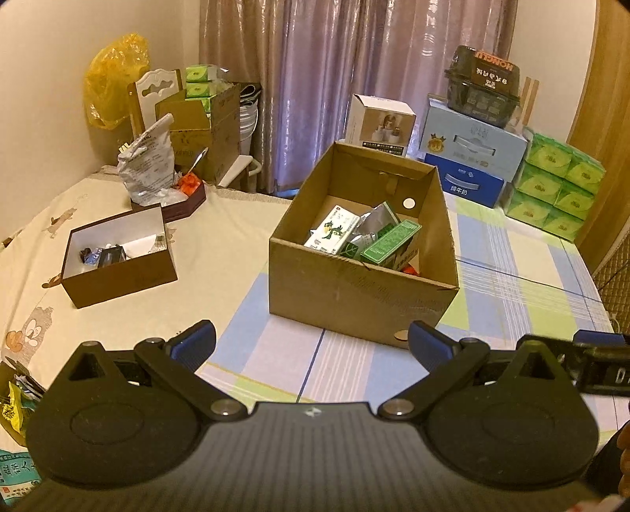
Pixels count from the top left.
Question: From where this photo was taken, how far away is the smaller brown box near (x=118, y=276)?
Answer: 25.7 inches

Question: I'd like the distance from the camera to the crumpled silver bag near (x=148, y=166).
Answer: 38.2 inches

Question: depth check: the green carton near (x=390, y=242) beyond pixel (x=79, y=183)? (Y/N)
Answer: N

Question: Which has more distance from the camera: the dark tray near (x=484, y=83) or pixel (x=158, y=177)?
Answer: pixel (x=158, y=177)

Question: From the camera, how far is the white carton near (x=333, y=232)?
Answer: 14.9 inches

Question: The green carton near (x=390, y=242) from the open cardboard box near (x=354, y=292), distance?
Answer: 4.4 inches

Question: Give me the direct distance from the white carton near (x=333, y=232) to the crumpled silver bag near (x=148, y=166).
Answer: 36.9 inches

